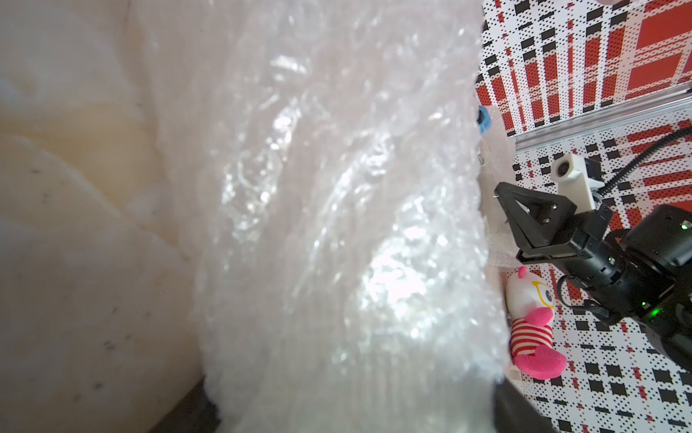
Which would the camera see as farther away: pixel (461, 402) or pixel (646, 43)? -> Pixel (646, 43), I'd say.
I'd like the distance from the camera to pixel (593, 1). Report lengths in cm. -> Looks like 43.2 centimetres.
Compared with pixel (638, 298), is pixel (551, 22) farther from the camera? -> Yes
Work out how far pixel (64, 271) is from the camera's viewpoint. Report lengths in cm. -> Approximately 6.6 centimetres.
How far does the camera sit from pixel (120, 353) (cm)? -> Roughly 7.2 centimetres from the viewpoint.
How far would I have to move to get from pixel (638, 298) to pixel (593, 1) in a straight line (cm)? -> Somewhere around 46.1 centimetres.
